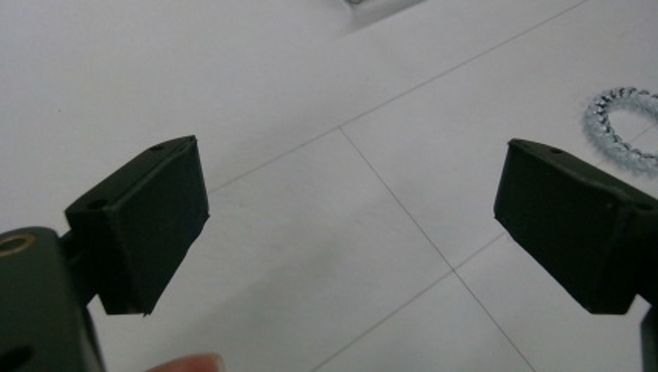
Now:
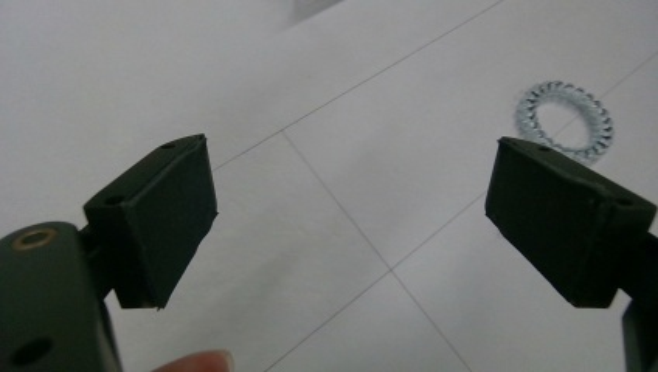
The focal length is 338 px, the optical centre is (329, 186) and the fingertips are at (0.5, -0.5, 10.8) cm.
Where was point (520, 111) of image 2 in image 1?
[589, 116]
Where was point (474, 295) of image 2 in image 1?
[546, 301]
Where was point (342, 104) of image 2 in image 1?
[400, 104]
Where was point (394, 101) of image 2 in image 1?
[454, 103]
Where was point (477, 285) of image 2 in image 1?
[549, 292]
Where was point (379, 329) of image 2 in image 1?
[440, 332]
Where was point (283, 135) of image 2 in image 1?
[340, 131]
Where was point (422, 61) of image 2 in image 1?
[483, 66]
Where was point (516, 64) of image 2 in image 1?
[582, 71]
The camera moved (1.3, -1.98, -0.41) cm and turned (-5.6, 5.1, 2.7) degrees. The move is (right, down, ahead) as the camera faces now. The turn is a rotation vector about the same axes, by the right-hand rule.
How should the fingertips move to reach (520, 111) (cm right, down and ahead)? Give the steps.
Match in image 1: (589, 116)
Lens distortion: small
Without the rotation = (589, 116) rotated by (5.6, -5.1, -2.7) degrees = (546, 75)
Disparity in y = 75 - 111 = -36 px
Pixels from centre = 75 - 186 = -111 px
Depth = (focal length · move down - pixels from centre · move ahead) / disparity = (338 · (-1.98) - (-111) · (-0.41)) / (-36) = (-669.24 - 45.51) / (-36) = -714.75 / (-36) = 19.9 cm
Right of the camera ≈ 11.4 cm
Down from the camera ≈ -4.5 cm
Offset = (right, down, depth) - fingertips = (11.4, -4.5, 19.9) - (0.5, -0.5, 10.8) = (10.9, -4.0, 9.1) cm
Between the fingers? no
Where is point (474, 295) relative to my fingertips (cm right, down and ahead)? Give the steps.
Match in image 1: (546, 301)
Lens distortion: small
Without the rotation = (546, 301) rotated by (5.6, -5.1, -2.7) degrees = (505, 252)
Disparity in y = 252 - 295 = -43 px
Pixels from centre = 252 - 186 = 66 px
Depth = (focal length · move down - pixels from centre · move ahead) / disparity = (338 · (-1.98) - 66 · (-0.41)) / (-43) = (-669.24 - (-27.06)) / (-43) = -642.18 / (-43) = 14.9 cm
Right of the camera = (x - centre x) · depth / focal length = (474 - 329) · 14.9 / 338 = 6.4 cm
Down from the camera = (y - centre y) · depth / focal length = (295 - 186) · 14.9 / 338 = 4.8 cm
Offset = (right, down, depth) - fingertips = (6.4, 4.8, 14.9) - (0.5, -0.5, 10.8) = (5.9, 5.3, 4.1) cm
Between the fingers? no
